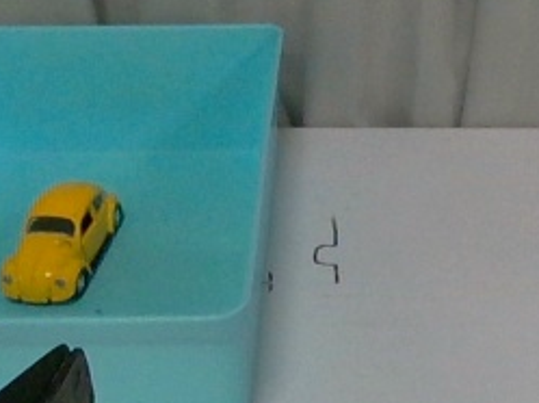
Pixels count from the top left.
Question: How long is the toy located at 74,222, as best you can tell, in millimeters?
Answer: That's around 76 mm.

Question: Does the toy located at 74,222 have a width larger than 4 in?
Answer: Nope

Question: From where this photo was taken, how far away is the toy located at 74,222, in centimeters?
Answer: About 48.9 cm from the camera.

